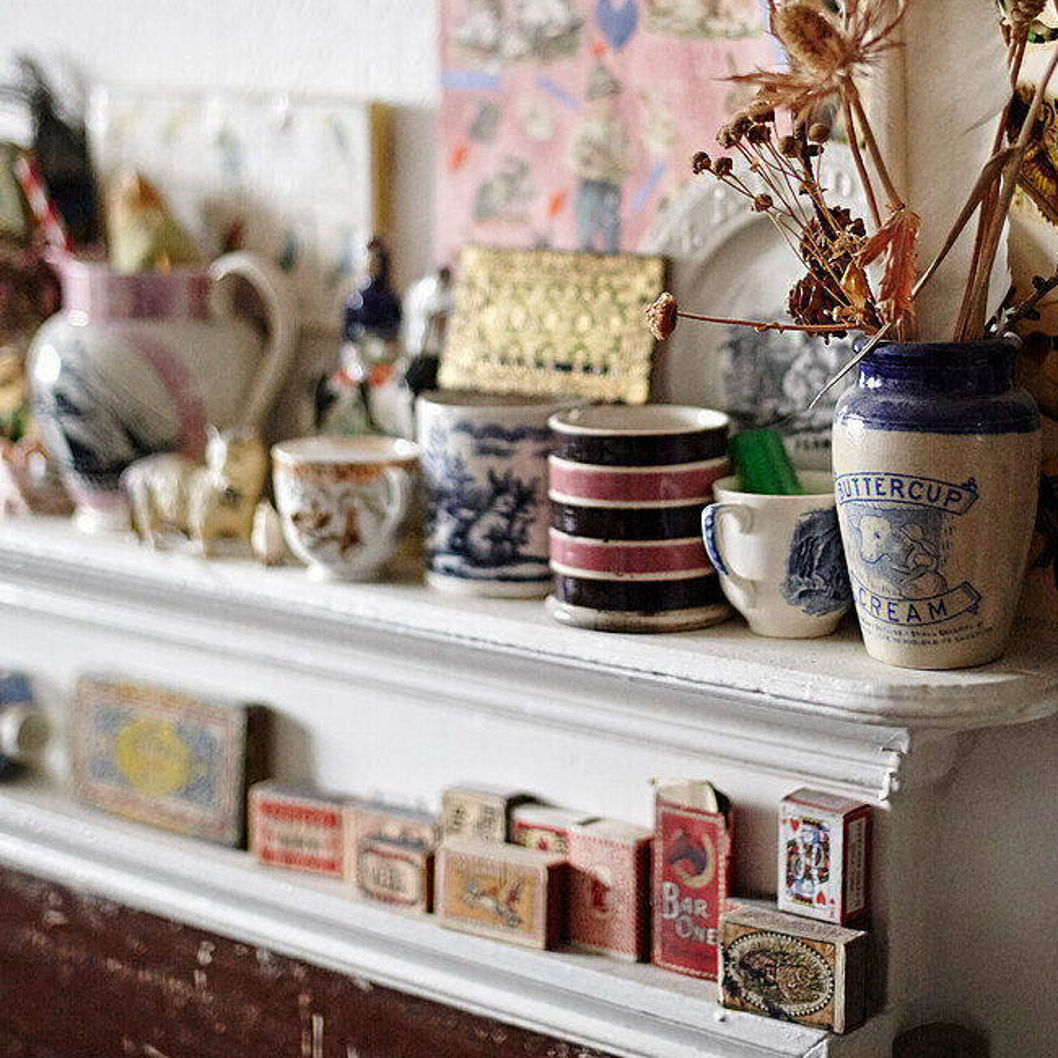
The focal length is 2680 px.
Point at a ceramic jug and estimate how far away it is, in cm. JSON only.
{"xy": [152, 370], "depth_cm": 121.0}
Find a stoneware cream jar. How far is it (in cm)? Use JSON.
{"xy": [938, 497], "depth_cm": 95.5}
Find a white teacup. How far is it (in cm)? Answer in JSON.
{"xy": [778, 560], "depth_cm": 101.1}
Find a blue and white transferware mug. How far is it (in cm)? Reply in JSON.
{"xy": [485, 492], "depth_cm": 108.5}
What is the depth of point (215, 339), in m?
1.229
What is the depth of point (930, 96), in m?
0.998
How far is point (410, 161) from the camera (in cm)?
122.4
